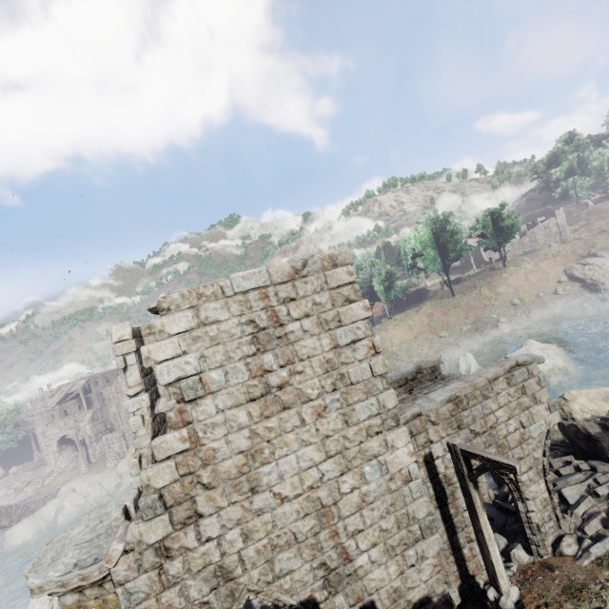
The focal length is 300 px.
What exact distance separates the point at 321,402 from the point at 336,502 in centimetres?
203

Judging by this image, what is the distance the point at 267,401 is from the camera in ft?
19.8

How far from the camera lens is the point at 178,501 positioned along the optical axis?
541 cm

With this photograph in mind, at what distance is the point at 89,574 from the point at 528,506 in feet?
36.0

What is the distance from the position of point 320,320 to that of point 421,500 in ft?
15.0

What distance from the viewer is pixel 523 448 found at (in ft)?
30.0

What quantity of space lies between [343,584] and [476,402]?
570 cm

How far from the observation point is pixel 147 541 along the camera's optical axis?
516cm

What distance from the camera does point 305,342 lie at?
636 cm

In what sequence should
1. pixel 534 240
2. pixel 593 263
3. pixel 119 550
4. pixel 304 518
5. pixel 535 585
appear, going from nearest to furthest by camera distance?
pixel 119 550, pixel 304 518, pixel 535 585, pixel 593 263, pixel 534 240

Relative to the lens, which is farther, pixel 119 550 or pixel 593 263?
pixel 593 263

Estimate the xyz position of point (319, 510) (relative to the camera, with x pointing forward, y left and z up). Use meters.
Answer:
(6.11, -0.30, -4.13)

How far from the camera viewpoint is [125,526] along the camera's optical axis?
550 cm

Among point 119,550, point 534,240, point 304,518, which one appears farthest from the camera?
point 534,240

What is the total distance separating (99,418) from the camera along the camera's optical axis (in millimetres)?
42531

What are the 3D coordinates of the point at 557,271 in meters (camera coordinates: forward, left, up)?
(40.66, -33.73, 4.38)

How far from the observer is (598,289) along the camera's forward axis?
35.8 m

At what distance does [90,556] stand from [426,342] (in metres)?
37.6

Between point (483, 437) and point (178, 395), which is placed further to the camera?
point (483, 437)

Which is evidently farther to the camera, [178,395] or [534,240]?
[534,240]

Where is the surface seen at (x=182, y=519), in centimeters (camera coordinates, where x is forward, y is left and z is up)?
(540, 217, -380)

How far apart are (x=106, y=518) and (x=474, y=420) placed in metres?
9.51

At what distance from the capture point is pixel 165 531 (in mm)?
5258
